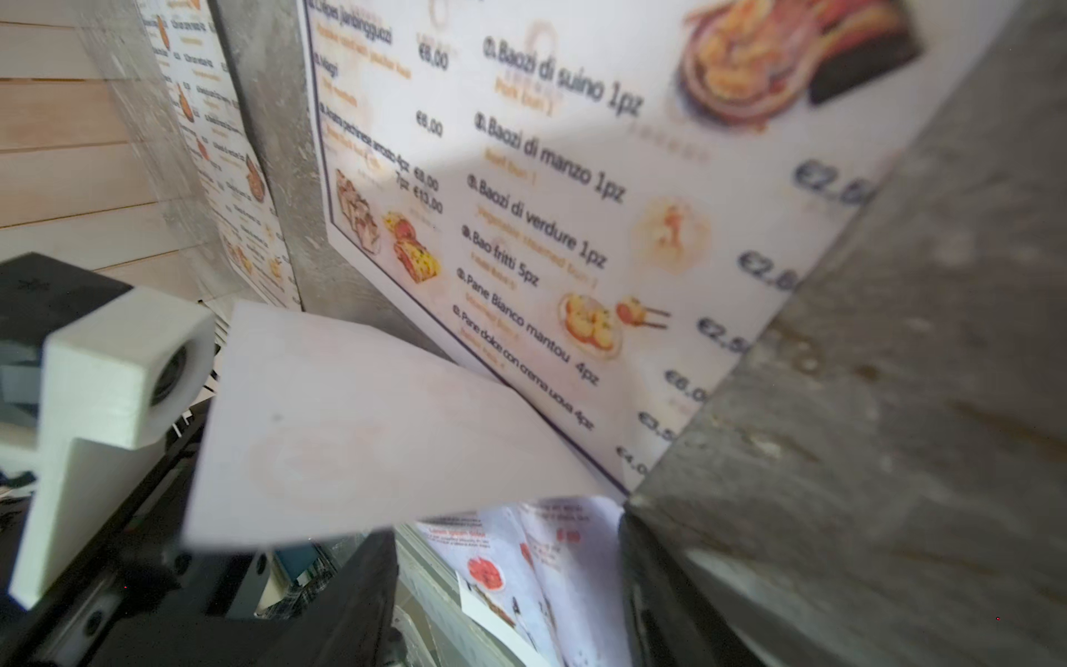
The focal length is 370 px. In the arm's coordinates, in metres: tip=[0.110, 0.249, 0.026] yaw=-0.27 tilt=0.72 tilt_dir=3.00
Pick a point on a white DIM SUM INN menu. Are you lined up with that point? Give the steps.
White DIM SUM INN menu: at (179, 24)
Going straight down, the gripper lands at: (546, 504)
Gap right in the image ≈ -0.215 m
Gap up in the image ≈ 0.115 m
Image right, in the arm's axes = (cos(yaw), sin(yaw)) = (cos(-0.27), sin(-0.27)) = (0.964, -0.267)
Image up, in the arm's axes = (-sin(yaw), cos(yaw)) = (0.267, 0.964)
Move = gap right × image right + gap up × image up = -0.215 × (0.964, -0.267) + 0.115 × (0.267, 0.964) = (-0.177, 0.168) m
New position = tip + move = (0.110, 0.249) + (-0.177, 0.168) = (-0.067, 0.417) m
Length of the move = √((-0.177)² + 0.168²) = 0.244 m
Lined up (within 0.02 m)? 0.244 ≥ 0.02, so no
